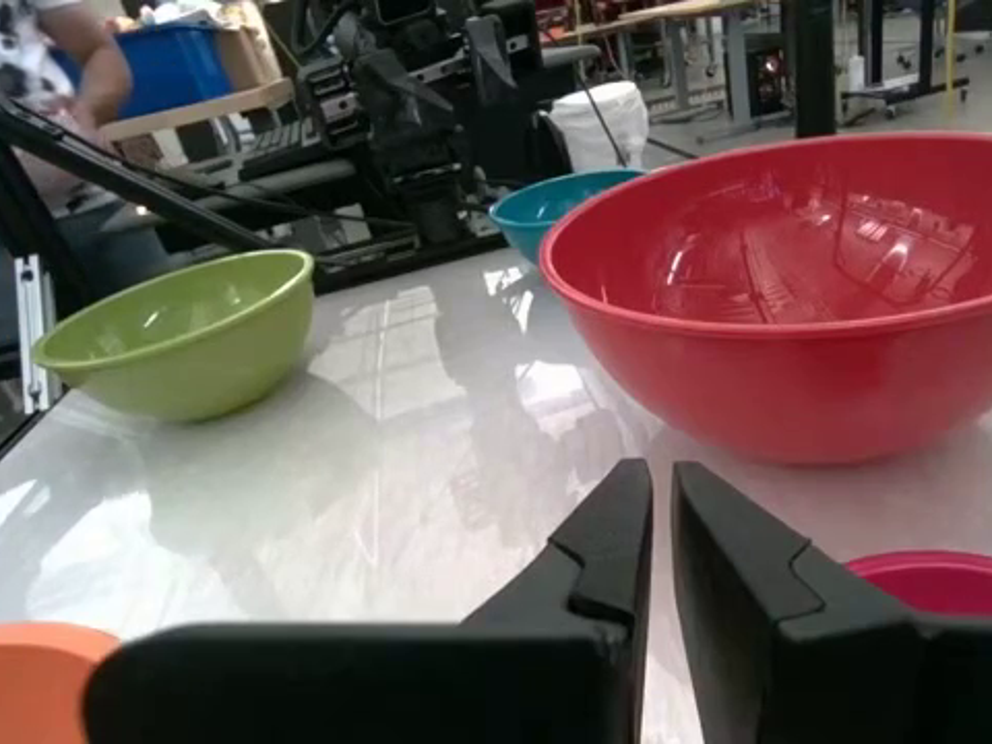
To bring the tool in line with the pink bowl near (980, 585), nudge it right.
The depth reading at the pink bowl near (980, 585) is 19.6 centimeters.
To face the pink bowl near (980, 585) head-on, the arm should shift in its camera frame down.
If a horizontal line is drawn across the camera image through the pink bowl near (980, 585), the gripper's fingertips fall above it.
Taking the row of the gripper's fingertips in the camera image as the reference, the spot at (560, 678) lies below it.
